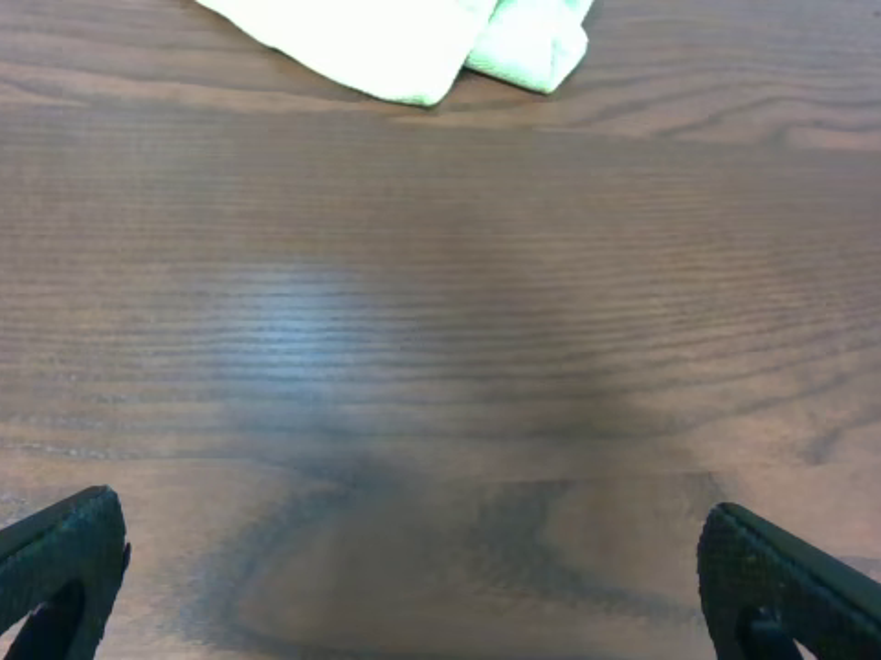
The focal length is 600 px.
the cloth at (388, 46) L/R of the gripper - Left
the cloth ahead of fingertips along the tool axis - 25.6 cm
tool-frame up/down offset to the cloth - Up by 7.6 cm
